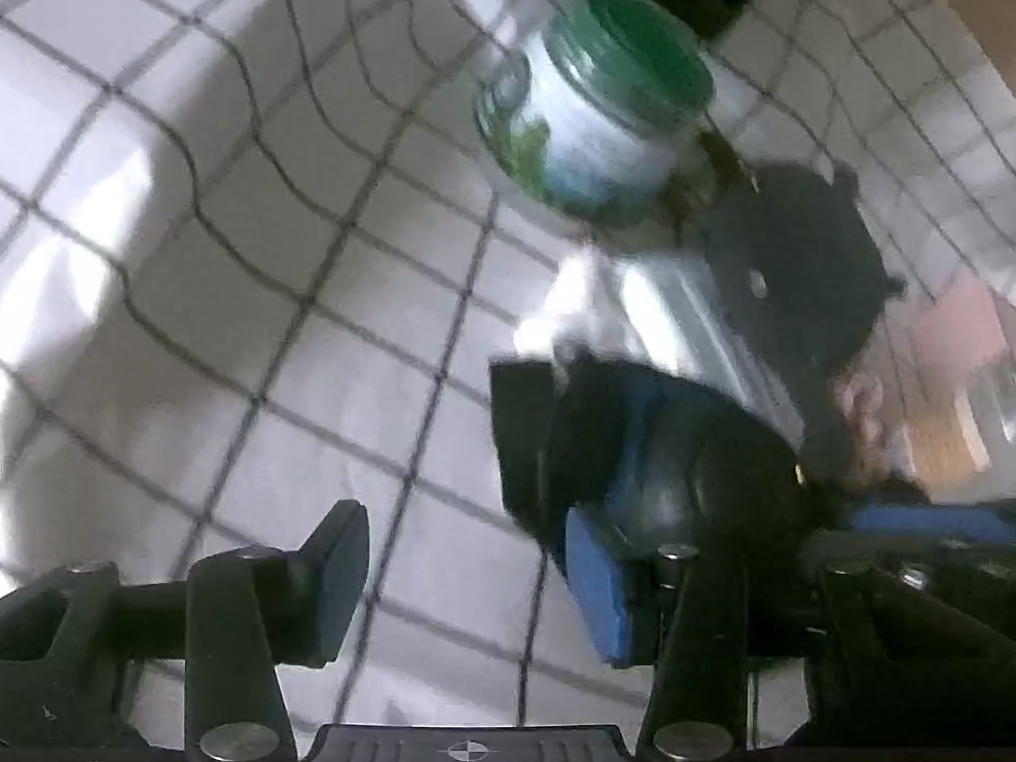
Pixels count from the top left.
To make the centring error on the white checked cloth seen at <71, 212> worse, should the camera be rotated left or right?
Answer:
right
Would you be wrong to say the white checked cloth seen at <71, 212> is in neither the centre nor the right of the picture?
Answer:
no
